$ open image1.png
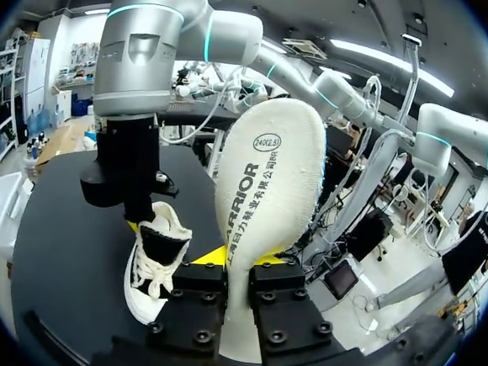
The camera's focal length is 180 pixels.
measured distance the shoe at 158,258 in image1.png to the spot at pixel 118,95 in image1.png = 22.7 centimetres.
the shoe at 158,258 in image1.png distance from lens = 23.1 centimetres.
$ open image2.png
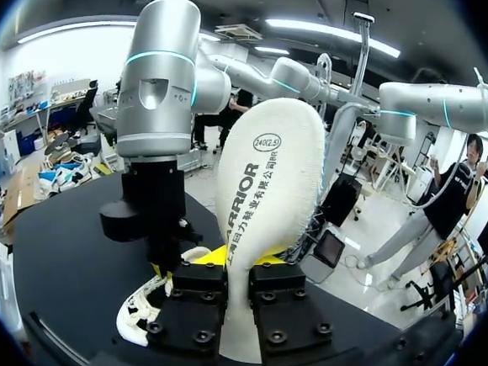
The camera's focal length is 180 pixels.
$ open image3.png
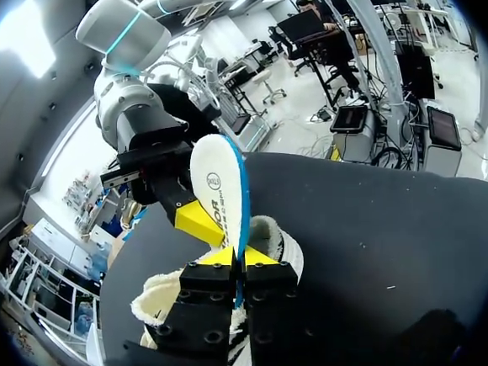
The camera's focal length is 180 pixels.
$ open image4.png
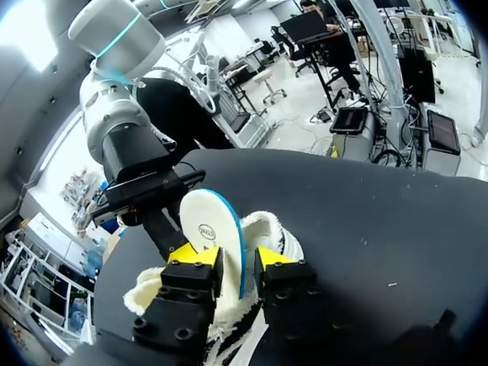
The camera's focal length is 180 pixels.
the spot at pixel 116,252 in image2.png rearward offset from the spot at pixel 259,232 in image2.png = 23.3 centimetres.
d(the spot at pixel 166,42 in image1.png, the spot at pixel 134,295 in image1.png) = 33.6 centimetres.
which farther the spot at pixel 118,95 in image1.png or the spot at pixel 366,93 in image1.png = The spot at pixel 366,93 in image1.png.
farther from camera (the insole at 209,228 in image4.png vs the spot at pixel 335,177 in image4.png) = The spot at pixel 335,177 in image4.png.
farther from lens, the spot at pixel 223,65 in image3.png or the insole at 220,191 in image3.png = The spot at pixel 223,65 in image3.png.
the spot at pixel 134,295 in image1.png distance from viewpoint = 19.5 centimetres.
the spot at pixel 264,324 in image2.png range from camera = 5.0 centimetres.
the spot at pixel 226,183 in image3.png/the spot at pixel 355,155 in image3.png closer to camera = The spot at pixel 226,183 in image3.png.
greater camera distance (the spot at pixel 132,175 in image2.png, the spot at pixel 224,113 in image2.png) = The spot at pixel 224,113 in image2.png.
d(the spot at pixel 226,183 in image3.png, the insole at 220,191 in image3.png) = 0.9 centimetres.
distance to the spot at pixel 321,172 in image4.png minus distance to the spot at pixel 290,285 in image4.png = 14.2 centimetres.
